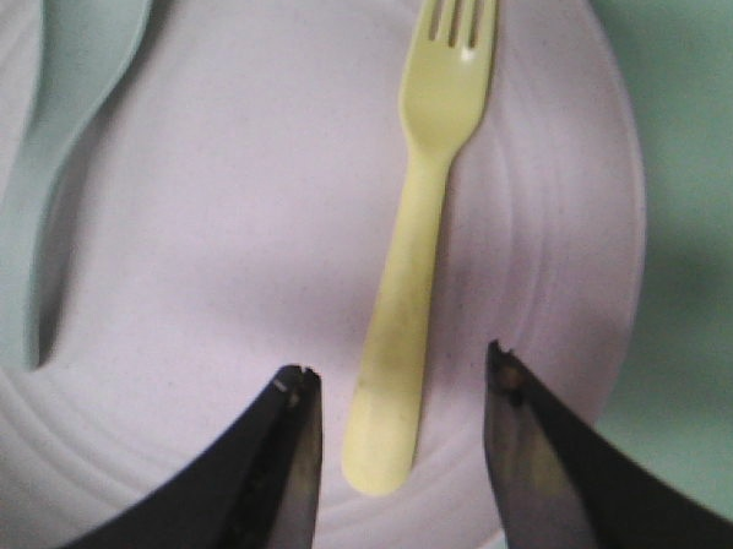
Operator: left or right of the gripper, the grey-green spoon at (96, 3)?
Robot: left
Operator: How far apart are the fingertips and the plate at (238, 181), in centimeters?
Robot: 10.0 cm
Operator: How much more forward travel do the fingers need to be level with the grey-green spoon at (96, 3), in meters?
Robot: 0.086 m
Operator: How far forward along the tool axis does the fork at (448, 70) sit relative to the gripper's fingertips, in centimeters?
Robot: 8.4 cm
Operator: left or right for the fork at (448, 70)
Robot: right
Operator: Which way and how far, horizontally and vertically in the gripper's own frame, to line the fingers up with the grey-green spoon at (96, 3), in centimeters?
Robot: 8.6 cm left / 7.3 cm up
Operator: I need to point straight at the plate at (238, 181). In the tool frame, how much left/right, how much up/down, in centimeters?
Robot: 5.0 cm left / 2.2 cm up
